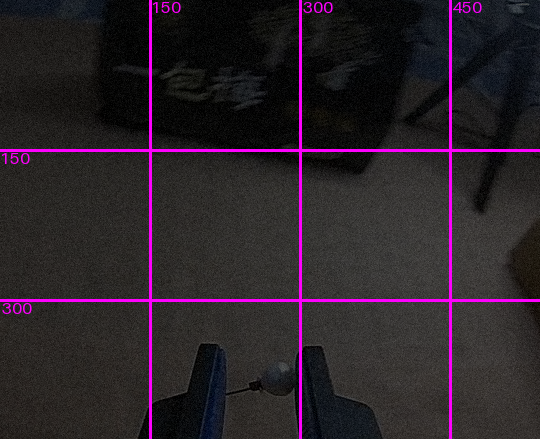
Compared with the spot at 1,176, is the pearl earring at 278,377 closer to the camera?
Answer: yes
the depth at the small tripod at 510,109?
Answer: 0.399 metres
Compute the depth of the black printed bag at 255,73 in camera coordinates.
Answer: 0.358 metres
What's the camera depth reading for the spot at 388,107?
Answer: 0.370 metres
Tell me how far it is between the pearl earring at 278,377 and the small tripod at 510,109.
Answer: 0.382 metres
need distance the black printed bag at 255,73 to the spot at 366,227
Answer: 0.141 metres
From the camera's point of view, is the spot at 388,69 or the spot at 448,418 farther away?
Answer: the spot at 388,69
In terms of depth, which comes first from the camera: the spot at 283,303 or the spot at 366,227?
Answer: the spot at 283,303
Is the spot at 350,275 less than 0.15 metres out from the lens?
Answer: no
